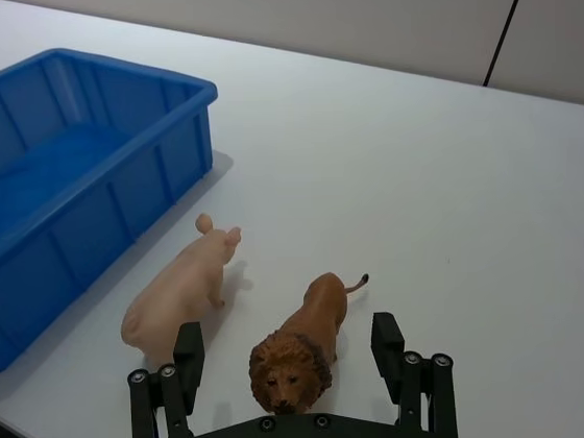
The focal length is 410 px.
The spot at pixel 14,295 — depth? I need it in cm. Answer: 20.5 centimetres
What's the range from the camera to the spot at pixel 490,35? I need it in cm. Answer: 45.2 centimetres
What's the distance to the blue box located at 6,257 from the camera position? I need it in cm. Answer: 18.8 centimetres
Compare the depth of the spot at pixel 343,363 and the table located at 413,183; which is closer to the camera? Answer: the spot at pixel 343,363
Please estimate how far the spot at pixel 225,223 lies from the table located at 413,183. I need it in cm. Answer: 16.0 centimetres
